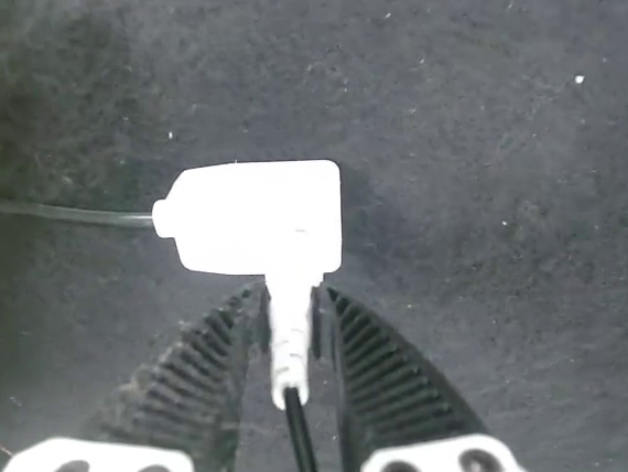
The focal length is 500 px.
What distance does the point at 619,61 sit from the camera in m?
0.12

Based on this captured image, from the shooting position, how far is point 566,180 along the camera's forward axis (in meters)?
0.14

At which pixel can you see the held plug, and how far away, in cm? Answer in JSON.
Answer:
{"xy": [289, 354], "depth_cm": 11.8}

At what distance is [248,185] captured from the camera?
0.452 ft

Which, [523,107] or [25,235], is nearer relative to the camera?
[523,107]

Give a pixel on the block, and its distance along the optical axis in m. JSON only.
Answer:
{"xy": [260, 216], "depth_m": 0.138}

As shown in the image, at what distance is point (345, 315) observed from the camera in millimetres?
117

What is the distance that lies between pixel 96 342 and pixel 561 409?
7.09 inches

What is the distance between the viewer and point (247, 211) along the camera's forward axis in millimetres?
138

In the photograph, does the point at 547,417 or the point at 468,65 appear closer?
the point at 468,65

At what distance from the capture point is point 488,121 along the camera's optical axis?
0.13 meters

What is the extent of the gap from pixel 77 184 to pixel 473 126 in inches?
4.69

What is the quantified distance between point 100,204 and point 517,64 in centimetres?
12.8

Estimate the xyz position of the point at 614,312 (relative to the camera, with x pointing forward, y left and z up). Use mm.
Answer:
(165, -99, -25)

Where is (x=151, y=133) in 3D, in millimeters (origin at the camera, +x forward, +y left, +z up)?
(144, 47, 29)

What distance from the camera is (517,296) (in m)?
0.16

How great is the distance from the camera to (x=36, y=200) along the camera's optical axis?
16.1 centimetres

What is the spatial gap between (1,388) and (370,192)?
18.2 cm

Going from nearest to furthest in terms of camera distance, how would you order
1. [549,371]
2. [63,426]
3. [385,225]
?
[385,225] → [549,371] → [63,426]
